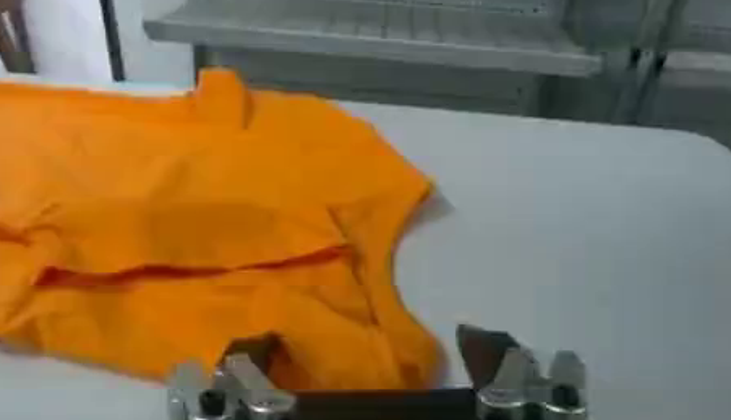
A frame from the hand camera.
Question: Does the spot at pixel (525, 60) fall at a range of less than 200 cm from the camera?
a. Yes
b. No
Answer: a

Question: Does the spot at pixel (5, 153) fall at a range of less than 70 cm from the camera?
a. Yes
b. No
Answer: a

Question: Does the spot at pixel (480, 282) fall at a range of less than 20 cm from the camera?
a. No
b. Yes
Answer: a

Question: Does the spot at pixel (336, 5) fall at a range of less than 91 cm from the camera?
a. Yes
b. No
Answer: b

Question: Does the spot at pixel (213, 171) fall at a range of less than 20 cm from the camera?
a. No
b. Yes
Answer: a

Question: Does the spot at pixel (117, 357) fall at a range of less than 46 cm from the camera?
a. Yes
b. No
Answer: a

